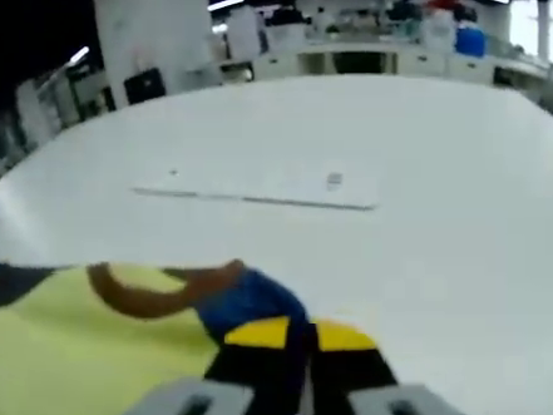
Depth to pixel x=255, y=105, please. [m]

0.499 m.

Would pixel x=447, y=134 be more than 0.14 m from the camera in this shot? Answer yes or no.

Yes.

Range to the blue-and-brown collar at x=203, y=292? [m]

0.137 m.

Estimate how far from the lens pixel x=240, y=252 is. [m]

0.189 m.

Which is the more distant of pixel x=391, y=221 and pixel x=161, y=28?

Pixel x=161, y=28.

